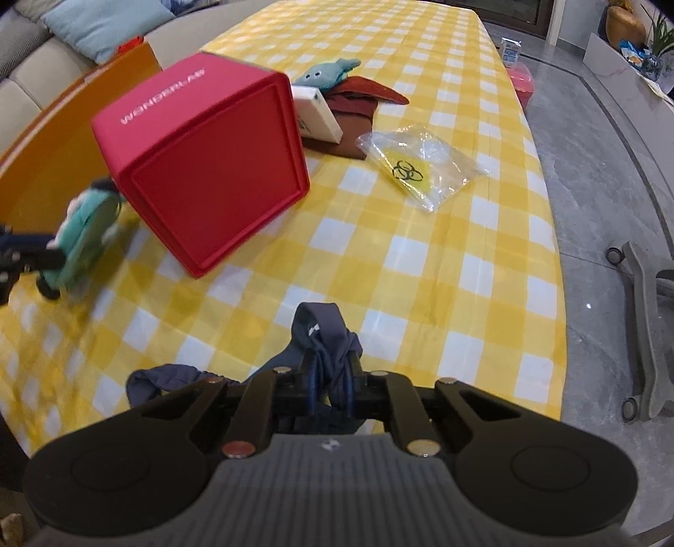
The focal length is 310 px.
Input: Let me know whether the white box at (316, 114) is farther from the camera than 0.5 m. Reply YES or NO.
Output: NO
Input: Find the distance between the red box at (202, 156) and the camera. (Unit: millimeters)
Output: Roughly 164 mm from the viewpoint.
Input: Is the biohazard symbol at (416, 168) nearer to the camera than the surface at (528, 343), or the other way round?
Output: The surface at (528, 343) is closer to the camera.
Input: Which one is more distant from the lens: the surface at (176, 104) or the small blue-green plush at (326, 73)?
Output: Looks like the small blue-green plush at (326, 73).
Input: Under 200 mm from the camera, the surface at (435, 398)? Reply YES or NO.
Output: YES
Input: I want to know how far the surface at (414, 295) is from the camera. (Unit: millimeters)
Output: Roughly 208 mm.
